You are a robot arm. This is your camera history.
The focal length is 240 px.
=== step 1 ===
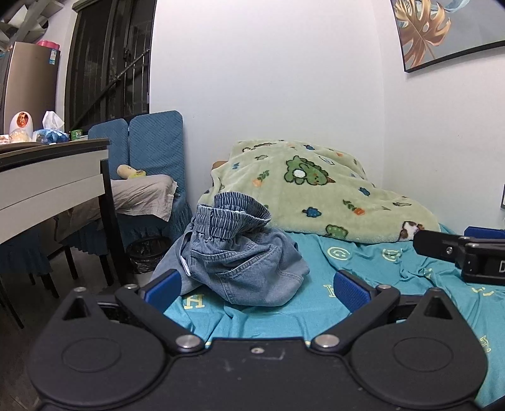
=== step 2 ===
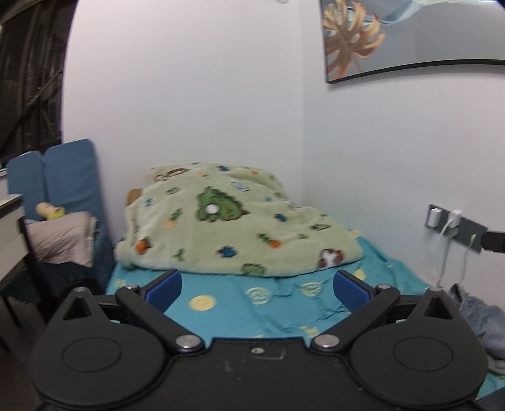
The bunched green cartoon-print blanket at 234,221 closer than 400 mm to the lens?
no
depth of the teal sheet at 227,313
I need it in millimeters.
553 mm
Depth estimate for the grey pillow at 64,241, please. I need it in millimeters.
687 mm
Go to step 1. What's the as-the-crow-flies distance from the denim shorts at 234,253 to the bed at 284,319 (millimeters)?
144 mm
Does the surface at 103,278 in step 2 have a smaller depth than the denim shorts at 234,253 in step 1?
no
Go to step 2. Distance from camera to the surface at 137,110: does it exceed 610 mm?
yes
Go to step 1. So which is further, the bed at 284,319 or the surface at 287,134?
the surface at 287,134
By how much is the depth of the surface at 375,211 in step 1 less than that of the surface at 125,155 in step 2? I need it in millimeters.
364 mm
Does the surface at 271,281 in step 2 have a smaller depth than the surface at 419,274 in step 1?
no
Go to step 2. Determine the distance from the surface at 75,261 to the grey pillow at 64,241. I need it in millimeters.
98 mm
